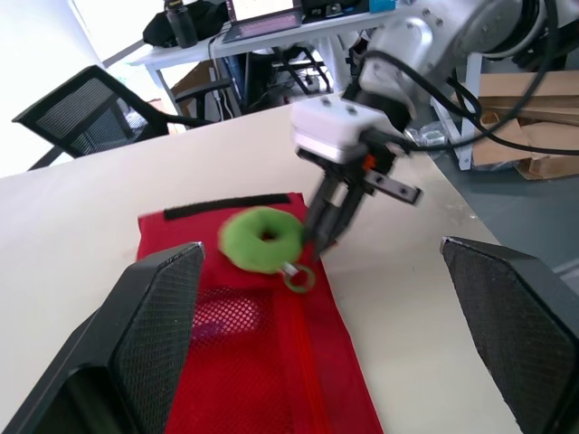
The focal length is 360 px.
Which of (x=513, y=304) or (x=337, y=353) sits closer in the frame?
(x=513, y=304)

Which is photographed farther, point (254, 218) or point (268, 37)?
point (268, 37)

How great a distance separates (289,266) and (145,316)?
21.0 centimetres

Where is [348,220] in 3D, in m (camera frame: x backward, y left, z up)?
(-0.278, -0.045, -0.002)

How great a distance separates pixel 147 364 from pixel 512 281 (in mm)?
73

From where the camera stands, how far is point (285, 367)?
0.829ft

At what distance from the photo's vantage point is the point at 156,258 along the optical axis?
8.3cm

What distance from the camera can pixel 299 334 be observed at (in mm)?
269

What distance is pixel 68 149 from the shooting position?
2.913 ft

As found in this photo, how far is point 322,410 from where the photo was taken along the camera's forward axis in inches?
8.92

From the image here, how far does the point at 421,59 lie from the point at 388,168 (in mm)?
83

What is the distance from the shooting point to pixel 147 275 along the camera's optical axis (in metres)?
0.073

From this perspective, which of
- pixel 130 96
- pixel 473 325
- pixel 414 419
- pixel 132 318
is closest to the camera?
pixel 132 318

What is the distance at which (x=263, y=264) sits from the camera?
0.868ft

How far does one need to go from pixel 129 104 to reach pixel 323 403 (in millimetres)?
1151

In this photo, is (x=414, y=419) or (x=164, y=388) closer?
(x=164, y=388)

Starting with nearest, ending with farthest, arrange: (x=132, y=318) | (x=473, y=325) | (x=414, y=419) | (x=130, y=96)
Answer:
(x=132, y=318) → (x=473, y=325) → (x=414, y=419) → (x=130, y=96)

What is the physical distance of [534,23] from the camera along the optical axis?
0.278m

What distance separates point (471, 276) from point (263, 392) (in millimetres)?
197

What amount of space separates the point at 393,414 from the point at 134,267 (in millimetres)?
212

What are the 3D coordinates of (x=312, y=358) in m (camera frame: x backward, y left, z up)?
(-0.255, -0.016, -0.101)

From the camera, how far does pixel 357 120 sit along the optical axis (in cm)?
21.4

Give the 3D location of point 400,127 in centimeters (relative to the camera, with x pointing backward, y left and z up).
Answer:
(-26.9, -8.3, 6.9)
